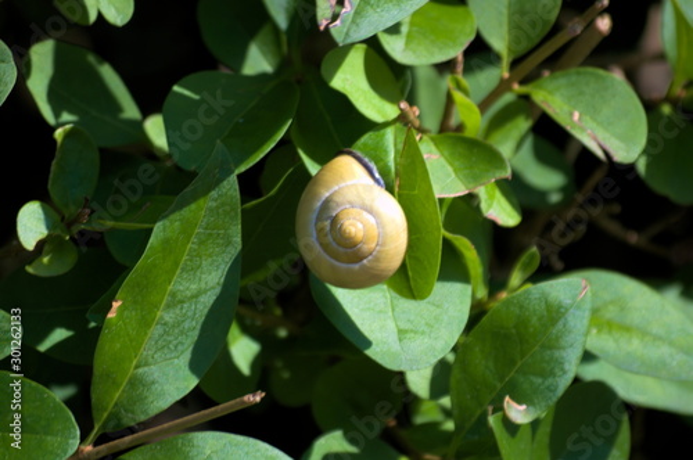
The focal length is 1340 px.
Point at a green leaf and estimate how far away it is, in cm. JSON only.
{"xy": [172, 305], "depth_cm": 20.9}
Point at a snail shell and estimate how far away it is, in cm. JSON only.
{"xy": [351, 225], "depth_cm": 21.5}
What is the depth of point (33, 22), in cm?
27.4
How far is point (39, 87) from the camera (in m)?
0.240
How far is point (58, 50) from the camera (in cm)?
24.6
